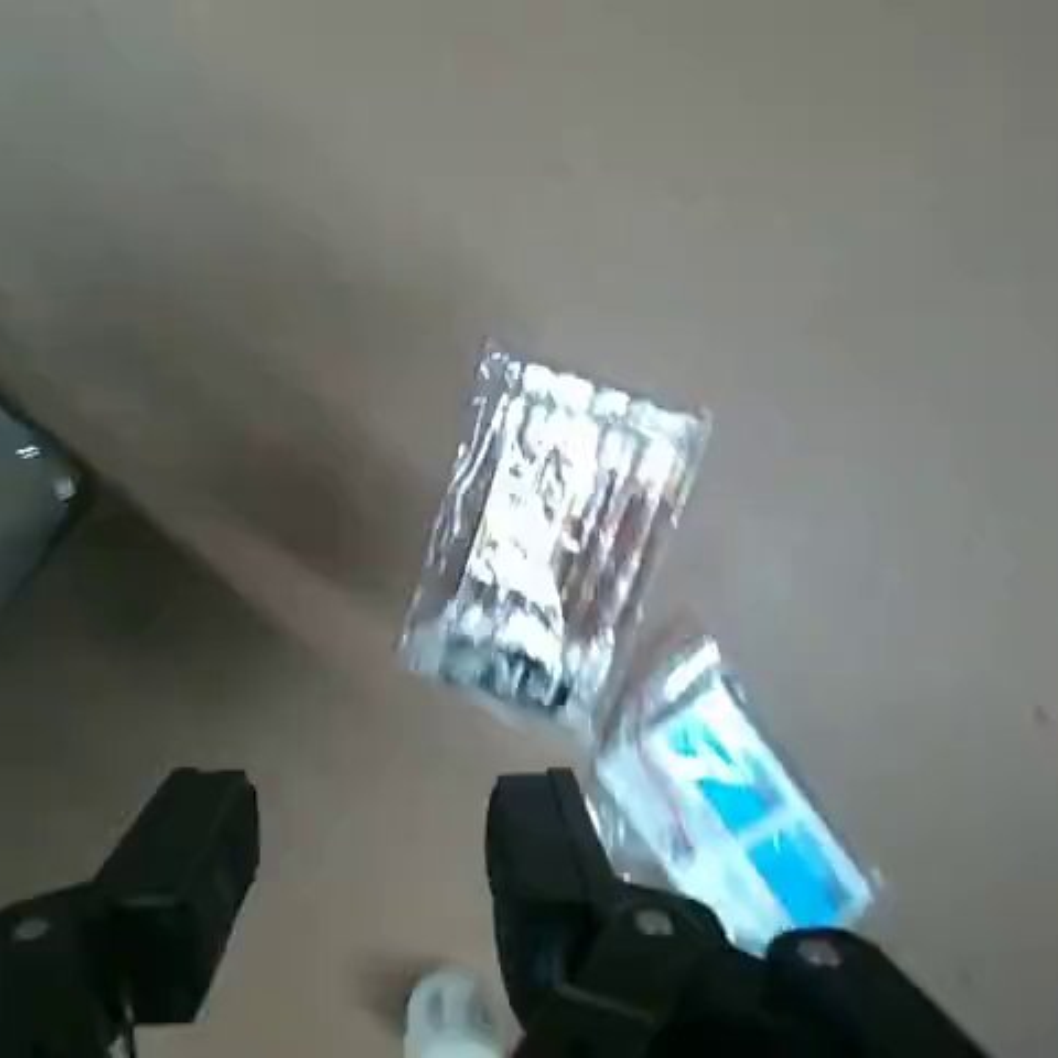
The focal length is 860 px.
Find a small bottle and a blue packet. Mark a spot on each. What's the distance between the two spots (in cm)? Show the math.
Small bottle: pixel (450, 1006), depth ~ 29.5 cm
Blue packet: pixel (730, 805), depth ~ 28.7 cm
Difference across the image ~ 11.9 cm
Depth difference = 29.5 - 28.7 = 0.8 cm
Straight-line distance = sqrt(difference across the image**2 + depth difference**2) = sqrt(11.9**2 + 0.8**2) = 11.9 cm
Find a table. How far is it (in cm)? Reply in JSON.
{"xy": [860, 265], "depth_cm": 25.5}
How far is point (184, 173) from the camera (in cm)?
25.0
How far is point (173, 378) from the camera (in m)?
0.262
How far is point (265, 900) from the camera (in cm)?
29.6
